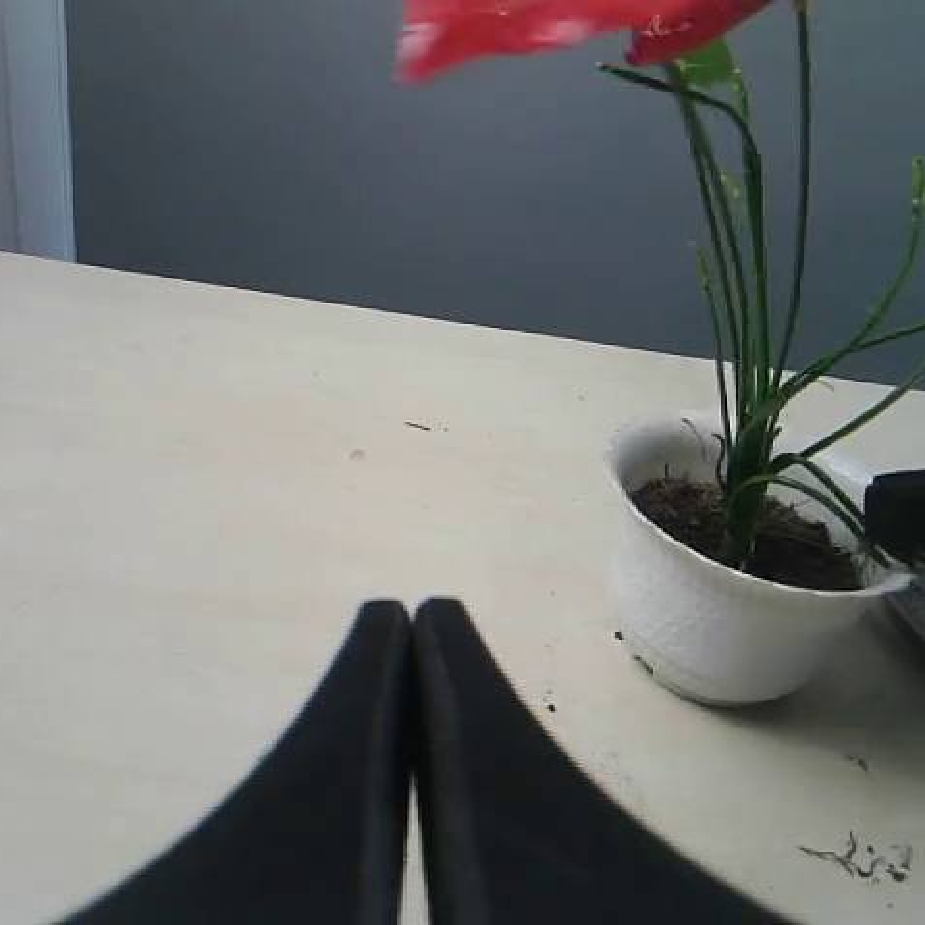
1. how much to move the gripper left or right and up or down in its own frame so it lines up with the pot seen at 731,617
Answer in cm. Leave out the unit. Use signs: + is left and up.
[-12.9, -13.3]
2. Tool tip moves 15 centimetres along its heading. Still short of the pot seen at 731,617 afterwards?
yes
